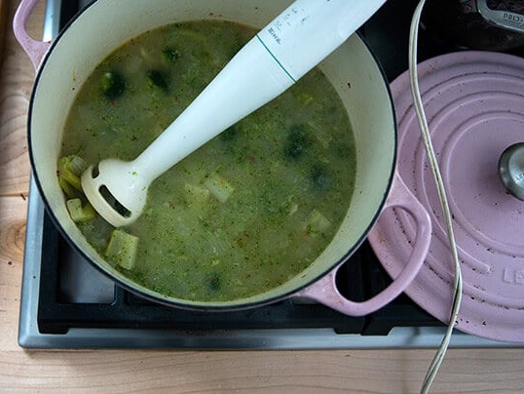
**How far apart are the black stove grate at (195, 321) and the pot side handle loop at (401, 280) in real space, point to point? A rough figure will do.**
approximately 18 cm

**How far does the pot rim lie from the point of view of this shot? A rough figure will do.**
approximately 68 cm

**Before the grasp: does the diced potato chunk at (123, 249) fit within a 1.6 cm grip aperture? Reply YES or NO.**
NO

